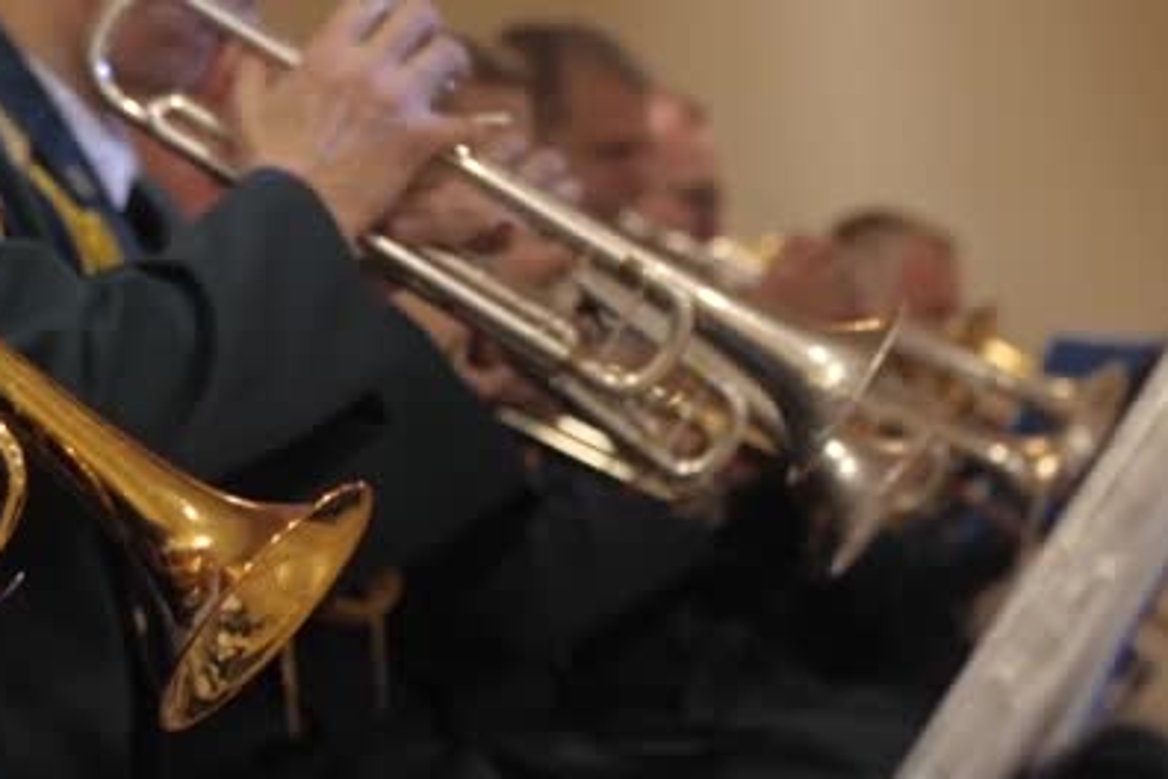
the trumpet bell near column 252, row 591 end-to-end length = 12 cm
